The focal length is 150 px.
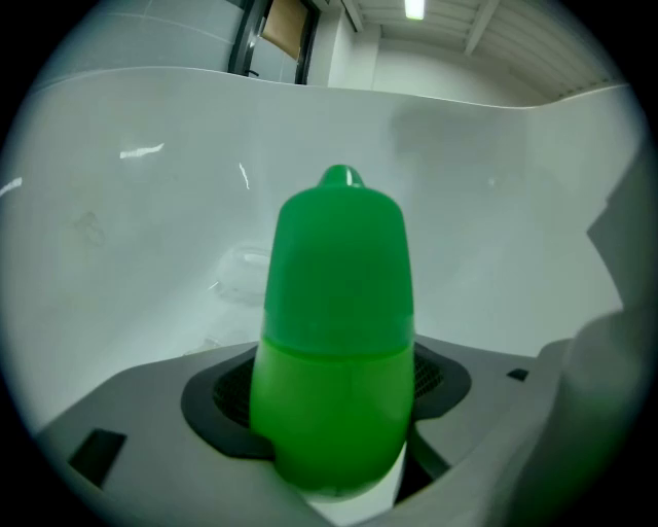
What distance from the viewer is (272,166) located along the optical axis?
35.4 centimetres

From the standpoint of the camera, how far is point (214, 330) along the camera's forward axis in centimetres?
20.0

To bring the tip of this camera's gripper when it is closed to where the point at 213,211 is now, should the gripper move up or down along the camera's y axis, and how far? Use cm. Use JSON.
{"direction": "up", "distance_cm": 15.2}

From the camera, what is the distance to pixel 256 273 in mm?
295

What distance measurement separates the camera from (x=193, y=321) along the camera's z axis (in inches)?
7.72

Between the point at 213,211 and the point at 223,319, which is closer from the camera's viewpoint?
the point at 223,319

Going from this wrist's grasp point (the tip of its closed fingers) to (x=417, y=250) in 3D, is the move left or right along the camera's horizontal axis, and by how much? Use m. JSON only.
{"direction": "right", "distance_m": 0.194}

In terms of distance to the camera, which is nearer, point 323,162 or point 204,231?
point 204,231

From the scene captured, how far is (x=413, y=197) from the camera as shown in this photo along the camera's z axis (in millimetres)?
337

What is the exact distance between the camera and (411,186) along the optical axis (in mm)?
340

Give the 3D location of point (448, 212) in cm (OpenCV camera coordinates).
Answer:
(25.9, -10.5, 28.1)

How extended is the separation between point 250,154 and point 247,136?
1.81 inches

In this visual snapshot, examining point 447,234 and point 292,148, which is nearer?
point 447,234

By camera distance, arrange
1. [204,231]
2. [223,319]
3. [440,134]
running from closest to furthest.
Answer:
1. [223,319]
2. [204,231]
3. [440,134]

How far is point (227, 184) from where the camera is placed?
0.906ft

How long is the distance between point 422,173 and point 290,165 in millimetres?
337

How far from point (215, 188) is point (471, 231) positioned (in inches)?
20.54

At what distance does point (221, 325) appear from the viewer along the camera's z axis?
21.1 centimetres

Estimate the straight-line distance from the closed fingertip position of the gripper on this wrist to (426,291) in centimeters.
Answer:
27.8

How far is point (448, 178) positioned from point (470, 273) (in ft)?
0.697

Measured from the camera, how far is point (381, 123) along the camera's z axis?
0.345 m

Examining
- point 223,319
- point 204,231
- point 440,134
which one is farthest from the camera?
point 440,134

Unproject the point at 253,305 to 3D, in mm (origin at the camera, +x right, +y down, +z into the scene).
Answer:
(-136, 79, 254)

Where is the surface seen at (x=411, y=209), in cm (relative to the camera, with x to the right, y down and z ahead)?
(19.9, -12.5, 34.1)

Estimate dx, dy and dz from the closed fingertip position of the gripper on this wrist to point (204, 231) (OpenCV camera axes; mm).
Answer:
(-249, -111, 138)

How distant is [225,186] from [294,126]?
25.5 cm

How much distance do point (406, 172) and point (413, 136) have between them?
0.366 feet
